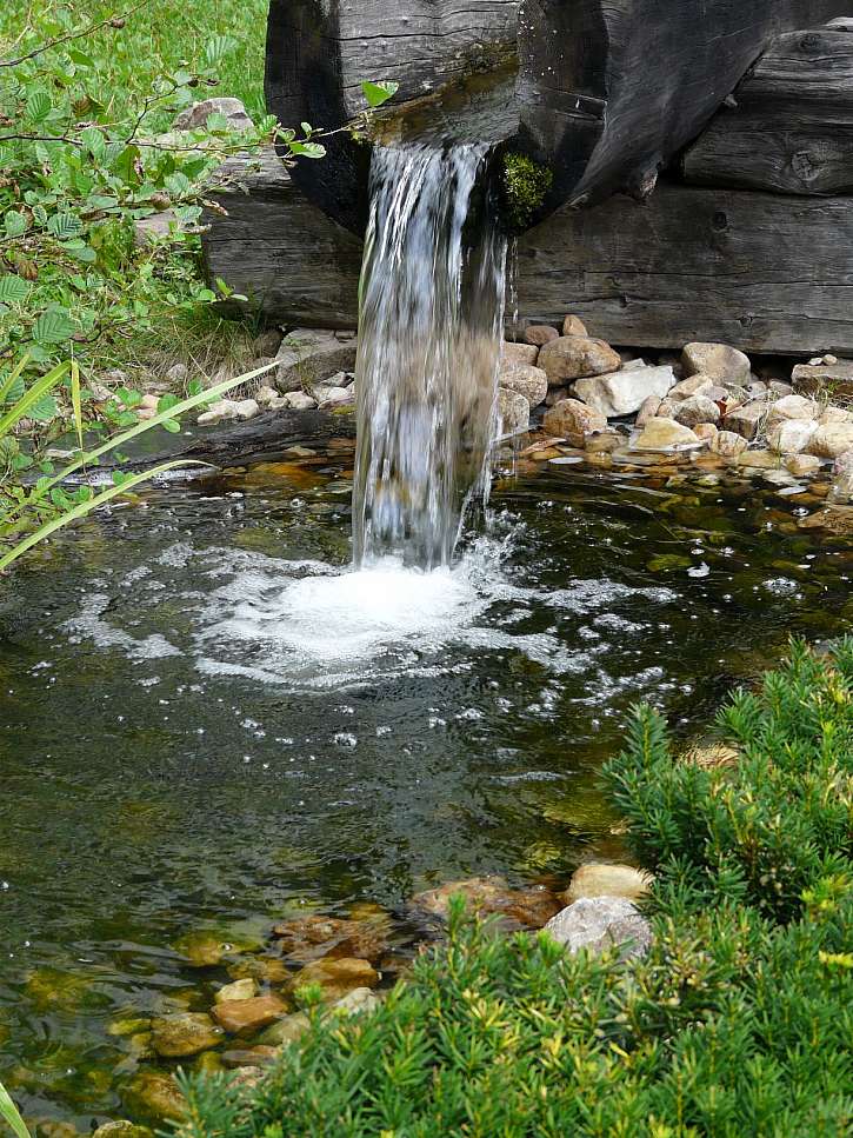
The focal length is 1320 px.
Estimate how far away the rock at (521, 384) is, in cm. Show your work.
Edges: (505, 366), (546, 397)
Real span ≈ 23.6 cm
Span in pixels = sqrt((546 - 505)^2 + (397 - 366)^2) = 51 px
Distance = focal length * real span / span in pixels = 1320 * 23.6 / 51 = 610.8 cm
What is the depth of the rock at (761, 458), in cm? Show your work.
Edges: (738, 457), (781, 460)
Real span ≈ 18.0 cm
Span in pixels = sqrt((781 - 738)^2 + (460 - 457)^2) = 43 px
Distance = focal length * real span / span in pixels = 1320 * 18.0 / 43 = 552.6 cm
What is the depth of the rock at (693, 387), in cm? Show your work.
Edges: (668, 392), (713, 384)
Real span ≈ 20.8 cm
Span in pixels = sqrt((713 - 668)^2 + (392 - 384)^2) = 46 px
Distance = focal length * real span / span in pixels = 1320 * 20.8 / 46 = 596.9 cm
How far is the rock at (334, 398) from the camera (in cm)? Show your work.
Edges: (316, 400), (354, 398)
Real span ≈ 18.6 cm
Span in pixels = sqrt((354 - 316)^2 + (400 - 398)^2) = 38 px
Distance = focal length * real span / span in pixels = 1320 * 18.6 / 38 = 646.1 cm
